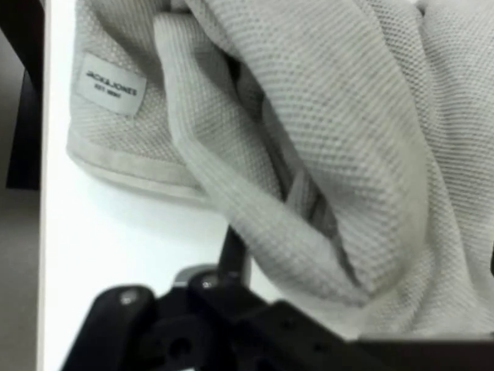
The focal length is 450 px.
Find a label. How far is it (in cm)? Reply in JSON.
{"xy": [111, 84], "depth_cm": 19.9}
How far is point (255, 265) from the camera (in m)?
0.235
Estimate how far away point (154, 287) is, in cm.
22.4
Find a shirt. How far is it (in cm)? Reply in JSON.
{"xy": [314, 104], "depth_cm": 13.5}
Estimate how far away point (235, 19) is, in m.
0.140
